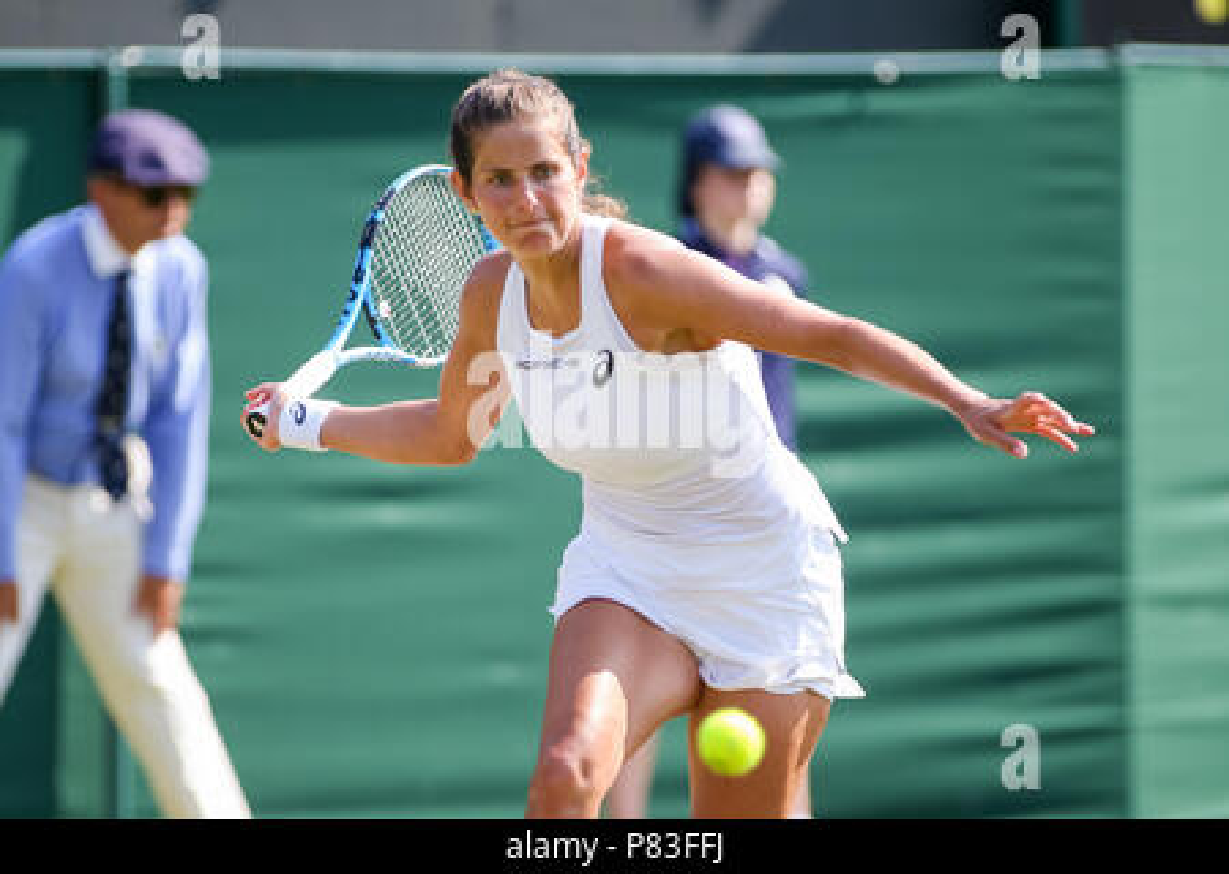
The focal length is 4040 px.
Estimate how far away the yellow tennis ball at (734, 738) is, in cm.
657.2
